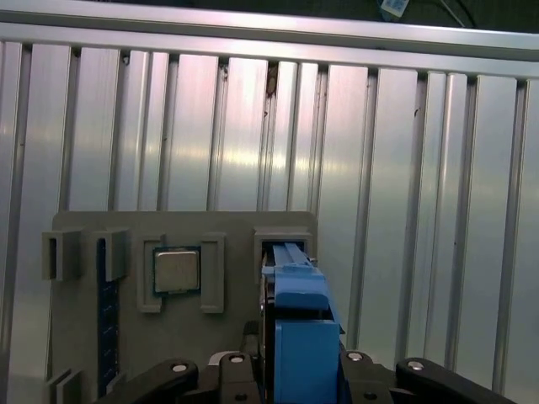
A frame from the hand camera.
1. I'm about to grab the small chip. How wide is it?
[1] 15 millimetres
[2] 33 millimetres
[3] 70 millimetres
[2] 33 millimetres
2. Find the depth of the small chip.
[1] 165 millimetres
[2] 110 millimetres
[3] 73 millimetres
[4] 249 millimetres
[4] 249 millimetres
